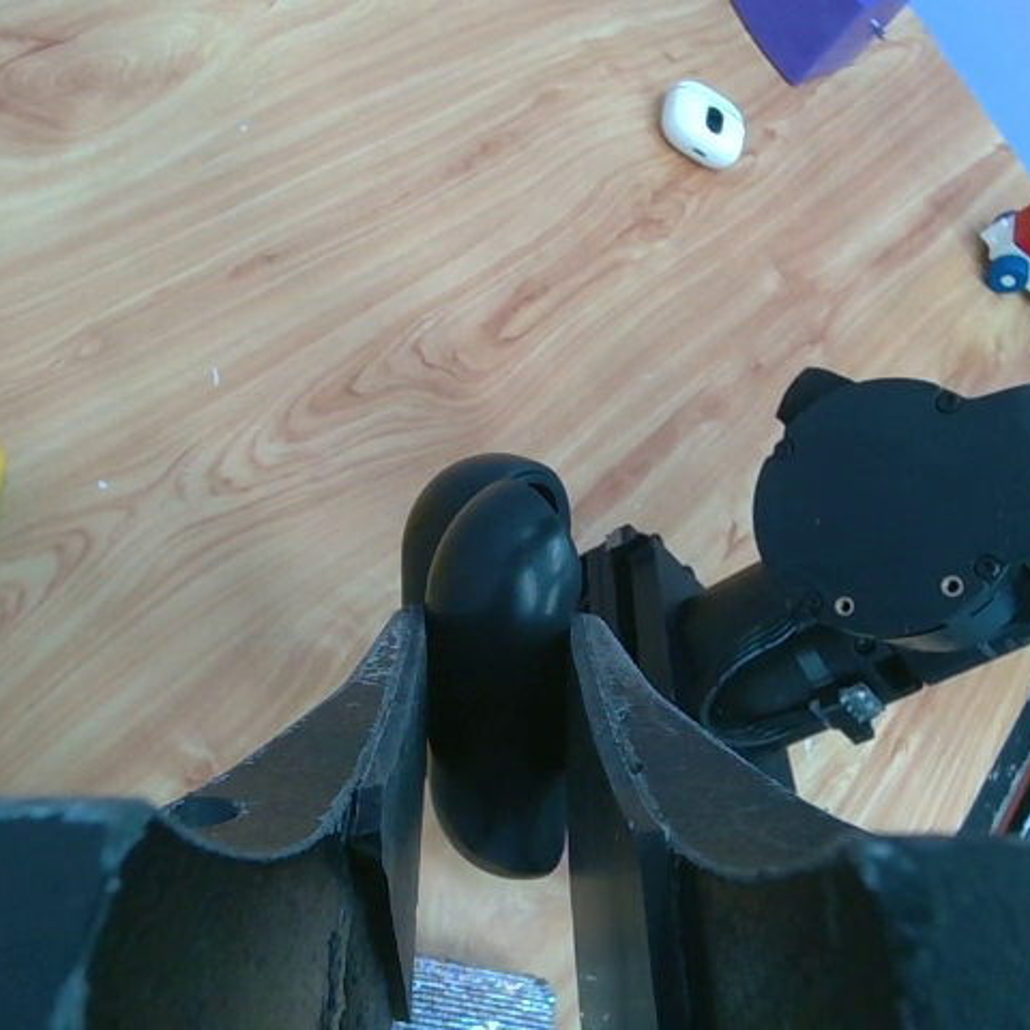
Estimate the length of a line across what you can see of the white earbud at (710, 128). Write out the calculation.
Physical size ~ 5.4 cm
Edge pixels: (666, 102), (744, 149)
Apparent size = sqrt((744 - 666)**2 + (149 - 102)**2) = 91 px
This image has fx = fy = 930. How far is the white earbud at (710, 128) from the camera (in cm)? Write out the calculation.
Distance from the camera = focal length * physical size / apparent size = 930 * 5.4 / 91 = 55.2 cm
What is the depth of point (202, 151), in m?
0.404
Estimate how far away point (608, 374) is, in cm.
47.7
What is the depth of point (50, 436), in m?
0.340
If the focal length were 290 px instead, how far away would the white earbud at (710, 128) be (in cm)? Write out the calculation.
Distance from the camera = focal length * physical size / apparent size = 290 * 5.4 / 91 = 17.2 cm
